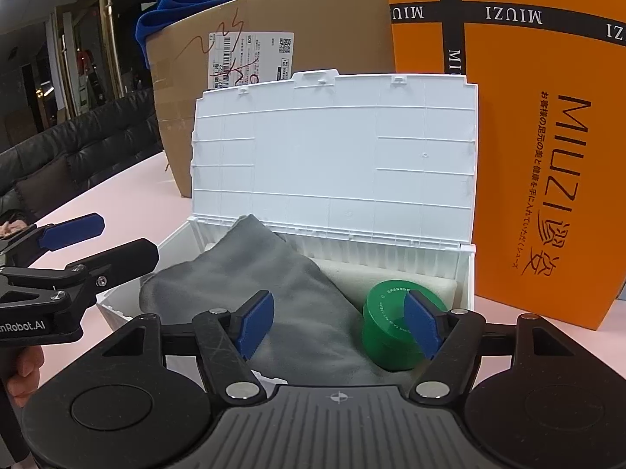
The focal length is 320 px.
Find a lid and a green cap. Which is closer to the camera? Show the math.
Lid: pixel (321, 153), depth ≈ 20.3 cm
Green cap: pixel (390, 345), depth ≈ 13.9 cm
Depths: 13.9 < 20.3
Closer: green cap
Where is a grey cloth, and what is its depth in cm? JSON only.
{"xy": [258, 259], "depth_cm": 20.4}
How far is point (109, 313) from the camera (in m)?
0.155
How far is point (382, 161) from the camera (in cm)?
19.0
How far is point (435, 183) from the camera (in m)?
0.181
